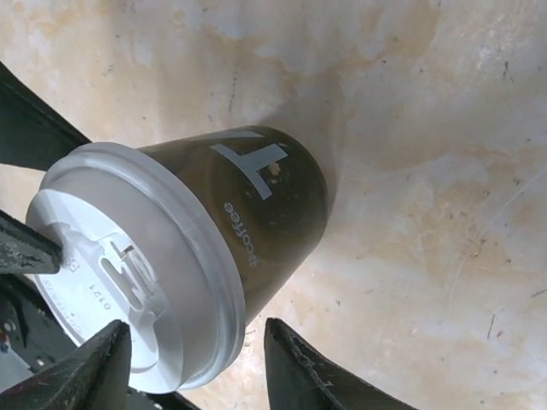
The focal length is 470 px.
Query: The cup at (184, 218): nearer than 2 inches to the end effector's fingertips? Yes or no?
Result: yes
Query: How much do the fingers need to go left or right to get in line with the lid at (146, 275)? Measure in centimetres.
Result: 1.3 left
